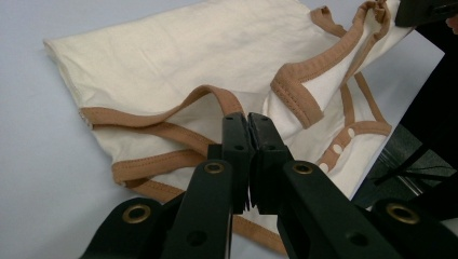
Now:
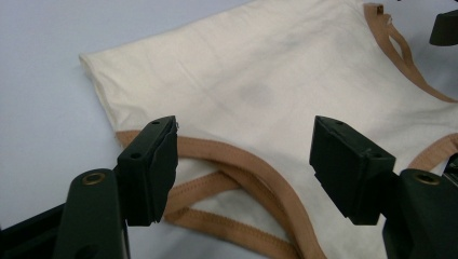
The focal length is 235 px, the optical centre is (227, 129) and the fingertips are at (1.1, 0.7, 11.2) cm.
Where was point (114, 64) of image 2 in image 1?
[78, 49]
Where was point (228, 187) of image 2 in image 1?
[185, 164]
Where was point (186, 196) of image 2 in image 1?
[146, 169]
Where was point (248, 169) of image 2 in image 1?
[202, 149]
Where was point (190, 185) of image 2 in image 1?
[151, 159]
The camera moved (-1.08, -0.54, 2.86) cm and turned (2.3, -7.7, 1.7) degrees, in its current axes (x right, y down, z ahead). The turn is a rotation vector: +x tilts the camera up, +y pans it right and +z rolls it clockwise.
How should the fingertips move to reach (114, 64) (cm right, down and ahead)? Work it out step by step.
Match in image 1: (78, 49)
Lens distortion: small
Corrected for the turn = (78, 49) rotated by (-2.3, 7.7, -1.7) degrees = (119, 68)
Shift in x = 119 - 114 = 5 px, too small to triangulate
Depth: about 16.7 cm
Right of the camera: about -8.2 cm
Down from the camera: about -4.6 cm
Offset = (right, down, depth) - fingertips = (-8.2, -4.6, 16.7) - (1.1, 0.7, 11.2) = (-9.3, -5.3, 5.5) cm
Between the fingers? no
